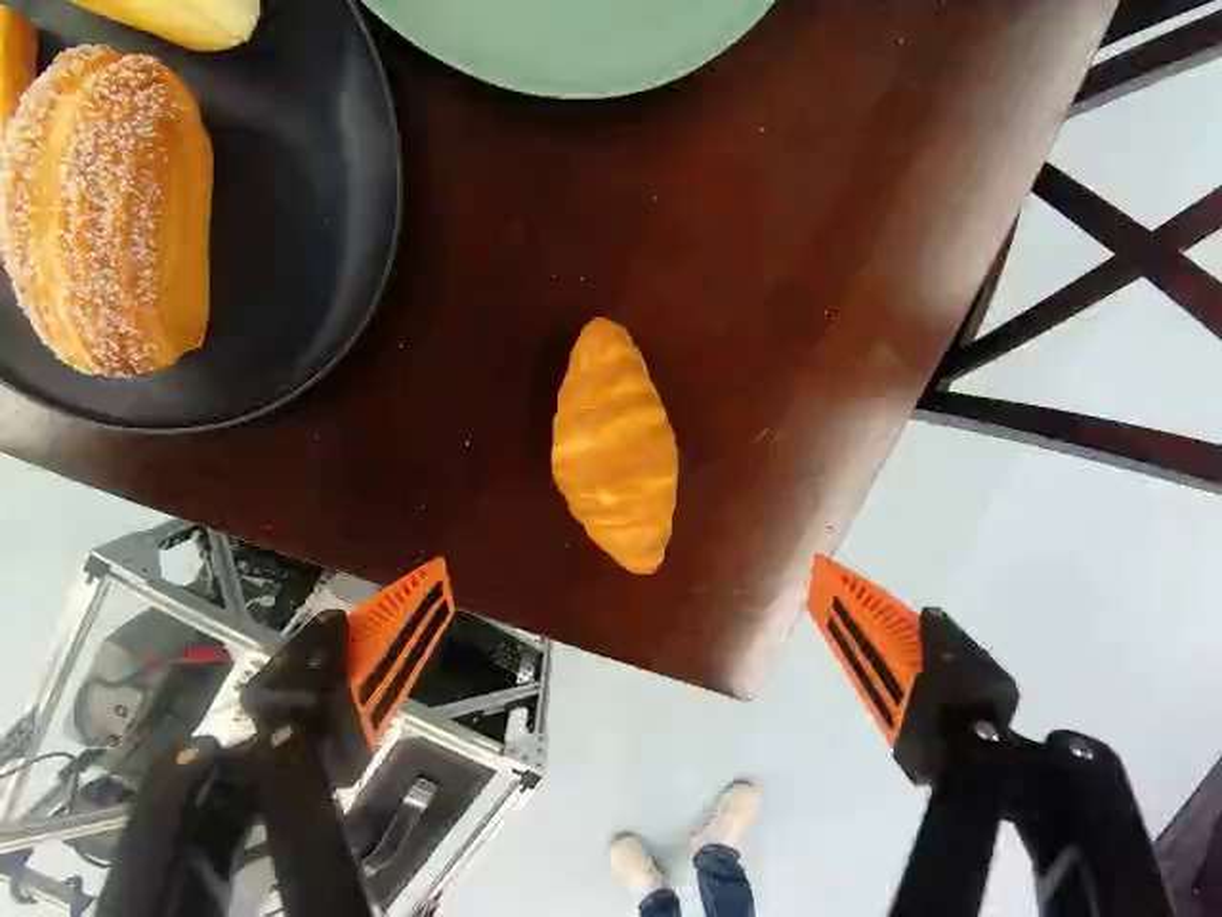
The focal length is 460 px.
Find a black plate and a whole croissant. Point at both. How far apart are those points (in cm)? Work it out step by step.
Black plate: at (287, 318), depth ≈ 23.7 cm
Whole croissant: at (615, 447), depth ≈ 22.7 cm
Difference across the image ≈ 18.6 cm
Depth difference = 23.7 - 22.7 = 1.0 cm
Total distance = sqrt(difference across the image^2 + depth difference^2) = sqrt(18.6^2 + 1.0^2) = 18.6 cm
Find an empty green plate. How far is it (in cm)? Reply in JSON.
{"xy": [571, 44], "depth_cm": 20.7}
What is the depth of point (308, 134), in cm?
22.1
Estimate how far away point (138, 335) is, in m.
0.192
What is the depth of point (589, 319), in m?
0.253
